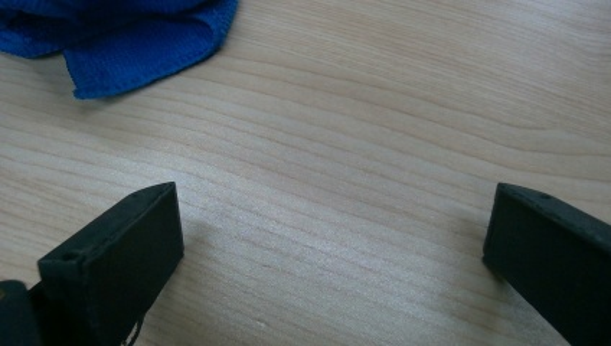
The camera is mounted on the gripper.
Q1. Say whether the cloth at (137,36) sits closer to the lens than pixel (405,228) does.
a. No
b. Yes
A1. a

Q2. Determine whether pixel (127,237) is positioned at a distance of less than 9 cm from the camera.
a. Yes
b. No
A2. a

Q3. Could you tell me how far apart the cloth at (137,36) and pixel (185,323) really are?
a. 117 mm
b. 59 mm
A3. a

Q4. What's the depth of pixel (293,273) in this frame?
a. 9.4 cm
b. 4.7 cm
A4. a

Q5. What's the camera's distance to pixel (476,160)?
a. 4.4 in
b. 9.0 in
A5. a

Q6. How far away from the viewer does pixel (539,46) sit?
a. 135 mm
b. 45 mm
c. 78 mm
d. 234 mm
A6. a

